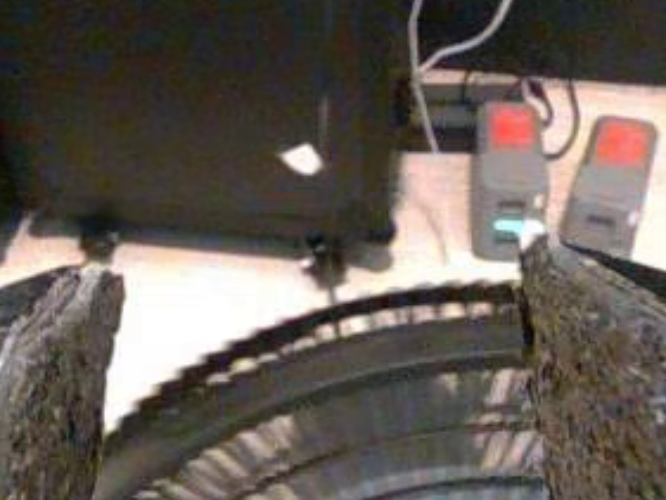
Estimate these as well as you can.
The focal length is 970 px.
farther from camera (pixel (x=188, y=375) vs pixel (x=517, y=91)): pixel (x=517, y=91)
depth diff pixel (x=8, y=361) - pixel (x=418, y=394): -0.26 m
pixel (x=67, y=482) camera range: 0.09 m
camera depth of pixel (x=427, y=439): 0.34 m
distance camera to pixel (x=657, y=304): 0.08 m
